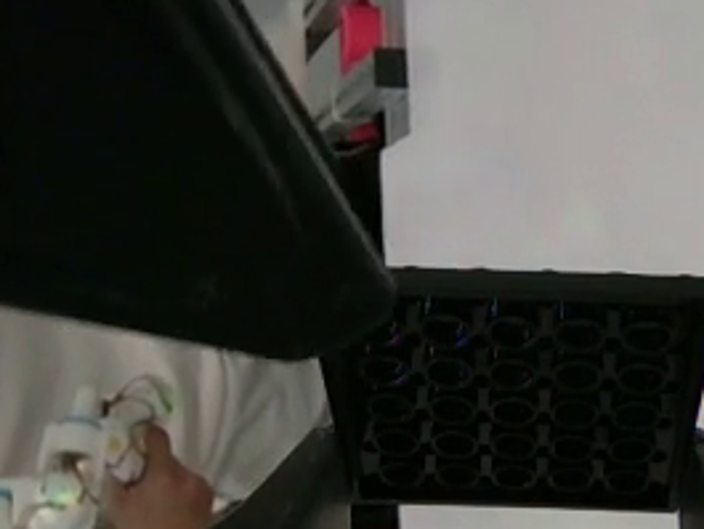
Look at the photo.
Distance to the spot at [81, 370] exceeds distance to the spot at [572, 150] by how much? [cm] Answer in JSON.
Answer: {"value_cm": 54.6}
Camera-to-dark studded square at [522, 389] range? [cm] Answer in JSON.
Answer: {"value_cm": 13.0}
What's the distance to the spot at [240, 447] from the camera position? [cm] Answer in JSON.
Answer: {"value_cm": 111.9}
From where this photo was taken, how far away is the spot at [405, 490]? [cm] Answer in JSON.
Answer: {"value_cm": 14.9}
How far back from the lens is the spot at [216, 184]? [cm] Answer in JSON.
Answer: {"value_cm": 9.2}
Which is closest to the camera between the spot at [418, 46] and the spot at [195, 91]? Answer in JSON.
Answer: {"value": "spot at [195, 91]"}
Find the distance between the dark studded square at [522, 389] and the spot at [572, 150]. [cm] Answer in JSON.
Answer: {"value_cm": 39.7}
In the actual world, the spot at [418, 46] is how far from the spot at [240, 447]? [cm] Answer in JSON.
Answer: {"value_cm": 52.5}
